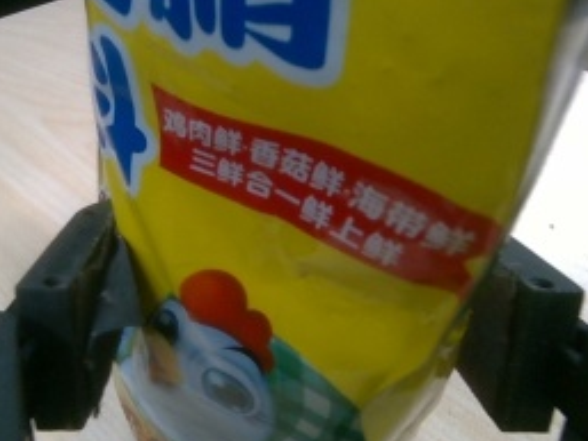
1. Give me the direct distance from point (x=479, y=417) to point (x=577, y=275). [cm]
~7.7 centimeters.
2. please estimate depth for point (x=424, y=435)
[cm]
~15.5 centimeters.
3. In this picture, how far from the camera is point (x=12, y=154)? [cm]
~28.9 centimeters.
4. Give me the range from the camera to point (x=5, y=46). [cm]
~44.5 centimeters.
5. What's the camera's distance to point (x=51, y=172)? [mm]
~272 millimeters.
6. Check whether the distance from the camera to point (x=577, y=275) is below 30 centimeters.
Yes.
